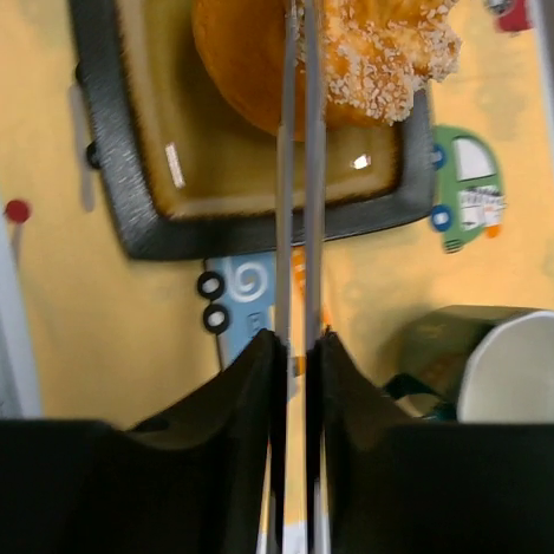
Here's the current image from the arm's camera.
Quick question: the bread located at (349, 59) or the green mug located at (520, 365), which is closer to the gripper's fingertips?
The bread.

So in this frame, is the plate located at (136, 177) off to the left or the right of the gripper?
Left.

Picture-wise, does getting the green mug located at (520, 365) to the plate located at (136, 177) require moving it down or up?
Up.

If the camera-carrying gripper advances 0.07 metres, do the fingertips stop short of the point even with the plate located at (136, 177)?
Yes.

